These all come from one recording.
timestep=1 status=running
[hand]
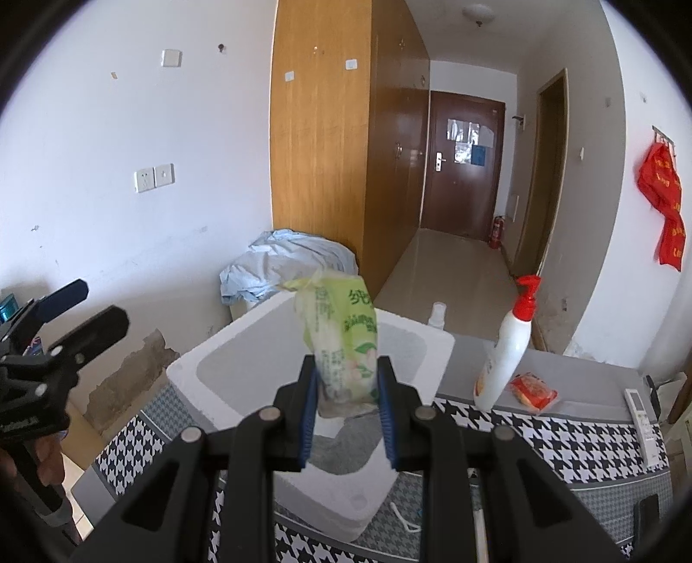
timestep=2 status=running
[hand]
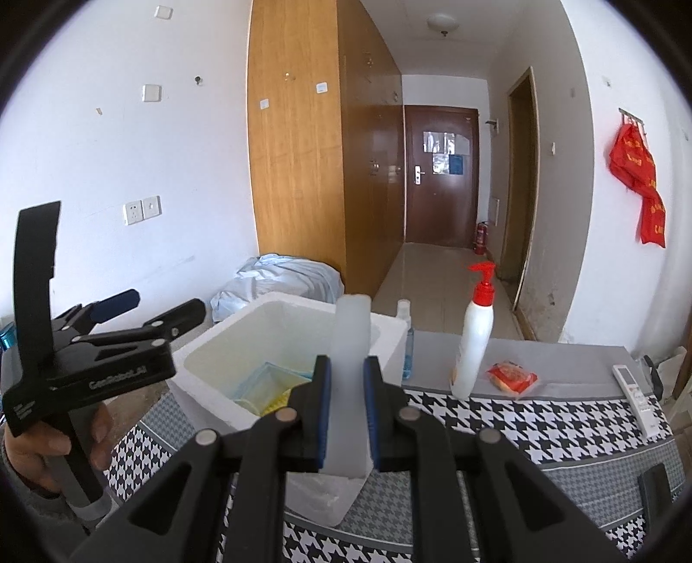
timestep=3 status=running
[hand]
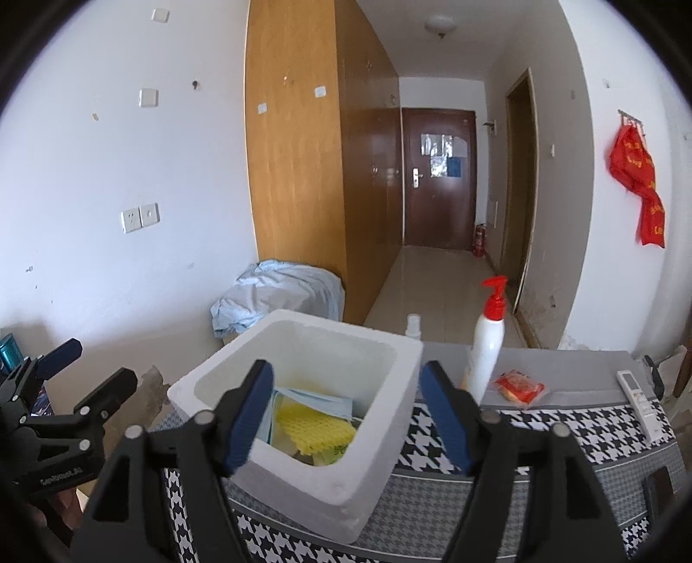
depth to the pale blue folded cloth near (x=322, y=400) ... 296mm
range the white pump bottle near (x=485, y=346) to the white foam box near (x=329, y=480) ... 254mm
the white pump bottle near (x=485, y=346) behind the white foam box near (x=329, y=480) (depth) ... 170mm
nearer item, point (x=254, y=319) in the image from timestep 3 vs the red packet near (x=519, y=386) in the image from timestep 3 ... the red packet near (x=519, y=386) in the image from timestep 3
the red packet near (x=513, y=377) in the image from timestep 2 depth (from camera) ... 343mm
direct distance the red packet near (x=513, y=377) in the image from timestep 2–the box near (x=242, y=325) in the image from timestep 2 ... 393mm
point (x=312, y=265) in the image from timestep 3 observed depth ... 1530mm
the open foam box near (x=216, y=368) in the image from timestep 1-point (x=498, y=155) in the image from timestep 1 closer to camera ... the open foam box near (x=216, y=368) in the image from timestep 1
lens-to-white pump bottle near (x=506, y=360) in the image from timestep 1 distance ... 274mm
